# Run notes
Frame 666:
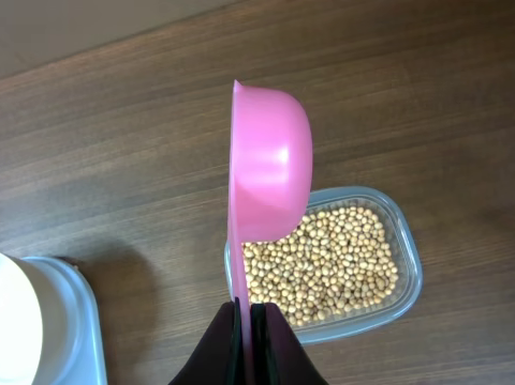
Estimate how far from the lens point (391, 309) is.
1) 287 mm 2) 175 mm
1) 287 mm
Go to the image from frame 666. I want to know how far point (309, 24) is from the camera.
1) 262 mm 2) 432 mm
2) 432 mm
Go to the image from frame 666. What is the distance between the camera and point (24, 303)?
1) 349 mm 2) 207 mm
1) 349 mm
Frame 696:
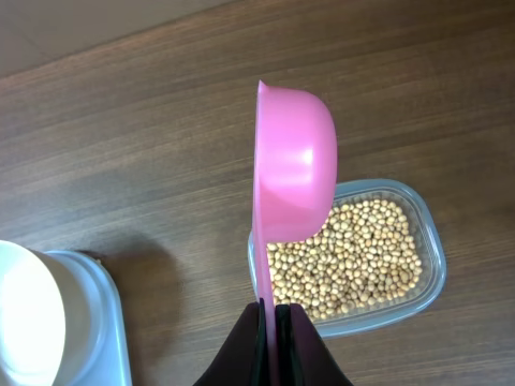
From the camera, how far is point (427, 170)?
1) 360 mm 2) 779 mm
1) 360 mm
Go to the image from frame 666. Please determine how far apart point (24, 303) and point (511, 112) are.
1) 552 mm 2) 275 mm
1) 552 mm
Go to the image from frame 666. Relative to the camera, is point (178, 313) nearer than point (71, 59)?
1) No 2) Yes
2) Yes
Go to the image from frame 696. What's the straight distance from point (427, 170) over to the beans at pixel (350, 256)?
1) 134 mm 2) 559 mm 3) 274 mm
1) 134 mm
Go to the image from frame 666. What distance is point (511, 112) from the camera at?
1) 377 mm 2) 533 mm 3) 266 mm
1) 377 mm
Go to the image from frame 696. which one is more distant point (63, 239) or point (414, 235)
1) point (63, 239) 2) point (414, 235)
1) point (63, 239)
